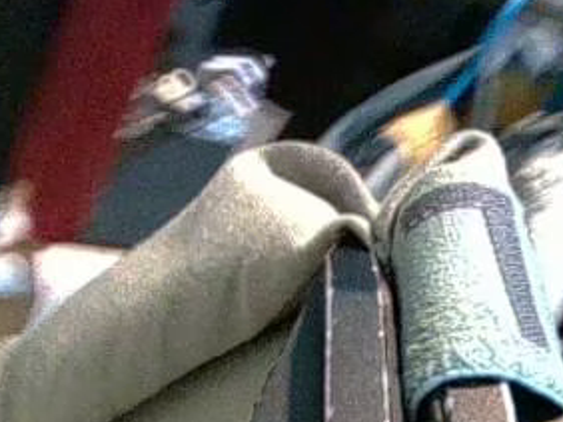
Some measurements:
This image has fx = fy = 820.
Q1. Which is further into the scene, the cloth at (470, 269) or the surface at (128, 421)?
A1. The surface at (128, 421)

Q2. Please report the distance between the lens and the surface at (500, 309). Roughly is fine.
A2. 8 centimeters

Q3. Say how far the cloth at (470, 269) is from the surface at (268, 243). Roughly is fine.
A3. 3 centimeters

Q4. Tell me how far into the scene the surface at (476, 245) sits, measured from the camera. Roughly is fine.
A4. 9 centimeters

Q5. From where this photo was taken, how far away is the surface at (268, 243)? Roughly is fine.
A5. 10 centimeters

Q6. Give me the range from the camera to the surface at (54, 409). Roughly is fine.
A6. 13 centimeters

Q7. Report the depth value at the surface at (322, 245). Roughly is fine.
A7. 10 centimeters

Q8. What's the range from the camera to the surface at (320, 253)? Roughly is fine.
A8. 10 centimeters

